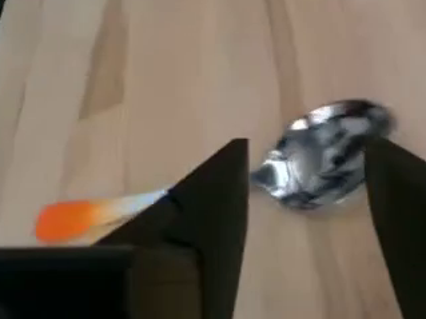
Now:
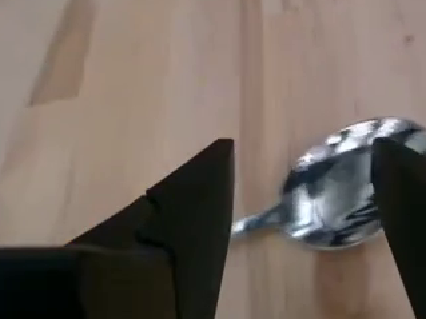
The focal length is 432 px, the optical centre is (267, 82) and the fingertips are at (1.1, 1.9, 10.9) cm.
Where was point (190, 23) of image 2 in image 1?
[217, 18]
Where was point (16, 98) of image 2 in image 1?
[67, 115]
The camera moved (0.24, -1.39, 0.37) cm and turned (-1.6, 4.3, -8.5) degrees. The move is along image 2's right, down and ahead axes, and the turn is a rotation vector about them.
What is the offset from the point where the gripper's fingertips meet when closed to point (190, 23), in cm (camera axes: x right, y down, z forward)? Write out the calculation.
Same point in image 1: (217, 18)
Lens distortion: small
With the camera's turn undone = (217, 18) rotated by (1.6, -4.3, 8.5) degrees = (195, -4)
Parallax in y = -4 − 23 = -27 px
Pixels from centre = -4 − 82 = -86 px
Depth = (focal length × move down − pixels from centre × move ahead) / parallax = (432 × (-1.39) − (-86) × 0.37) / (-27) = (-600.48 − (-31.82)) / (-27) = -568.66 / (-27) = 21.1 cm
Right of the camera = (x − centre x) × depth / focal length = (190 − 267) × 21.1 / 432 = -3.8 cm
Down from the camera = (y − centre y) × depth / focal length = (23 − 82) × 21.1 / 432 = -2.9 cm
Offset = (right, down, depth) − fingertips = (-3.8, -2.9, 21.1) − (1.1, 1.9, 10.9) = (-4.9, -4.8, 10.2) cm
Between the fingers? no
